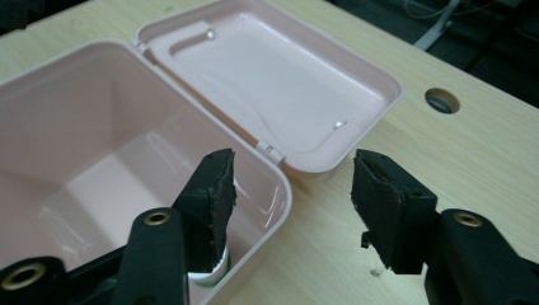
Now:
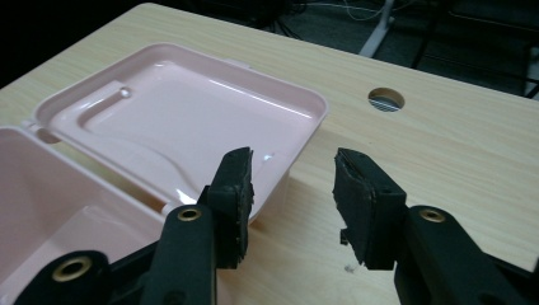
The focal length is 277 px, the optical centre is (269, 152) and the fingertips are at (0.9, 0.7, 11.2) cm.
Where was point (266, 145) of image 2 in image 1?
[337, 114]
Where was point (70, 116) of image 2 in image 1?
[163, 44]
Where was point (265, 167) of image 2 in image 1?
[336, 132]
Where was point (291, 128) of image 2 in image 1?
[362, 105]
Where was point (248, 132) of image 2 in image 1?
[321, 99]
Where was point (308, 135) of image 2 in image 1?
[380, 113]
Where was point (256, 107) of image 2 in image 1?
[330, 78]
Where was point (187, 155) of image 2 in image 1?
[267, 107]
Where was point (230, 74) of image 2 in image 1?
[311, 40]
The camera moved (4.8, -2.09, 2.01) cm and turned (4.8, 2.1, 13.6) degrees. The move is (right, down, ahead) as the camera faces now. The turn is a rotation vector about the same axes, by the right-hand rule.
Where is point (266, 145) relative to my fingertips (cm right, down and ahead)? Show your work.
In image 1: (337, 114)
Lens distortion: small
Without the rotation = (337, 114) rotated by (-4.8, -2.1, -13.6) degrees = (318, 124)
Disparity in x = 318 - 266 = 52 px
Pixels from centre = 318 - 269 = 49 px
Depth = (focal length * move right - pixels from centre * move ahead) / disparity = (277 * 4.8 - 49 * 2.01) / 52 = (1329.6 - 98.49) / 52 = 1231.11 / 52 = 23.7 cm
Right of the camera = (x - centre x) * depth / focal length = (266 - 269) * 23.7 / 277 = -0.3 cm
Down from the camera = (y - centre y) * depth / focal length = (145 - 152) * 23.7 / 277 = -0.6 cm
From the fingertips = (right, down, depth) - fingertips = (-0.3, -0.6, 23.7) - (0.9, 0.7, 11.2) = (-1.2, -1.3, 12.5) cm
Between the fingers? no
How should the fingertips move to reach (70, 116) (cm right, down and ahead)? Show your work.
In image 1: (163, 44)
Lens distortion: small
Without the rotation = (163, 44) rotated by (-4.8, -2.1, -13.6) degrees = (134, 97)
Disparity in x = 134 - 70 = 64 px
Pixels from centre = 134 - 269 = -135 px
Depth = (focal length * move right - pixels from centre * move ahead) / disparity = (277 * 4.8 - (-135) * 2.01) / 64 = (1329.6 - (-271.35)) / 64 = 1600.95 / 64 = 25.0 cm
Right of the camera = (x - centre x) * depth / focal length = (70 - 269) * 25.0 / 277 = -18.0 cm
Down from the camera = (y - centre y) * depth / focal length = (116 - 152) * 25.0 / 277 = -3.2 cm
From the fingertips = (right, down, depth) - fingertips = (-18.0, -3.2, 25.0) - (0.9, 0.7, 11.2) = (-18.9, -3.9, 13.8) cm
Between the fingers? no
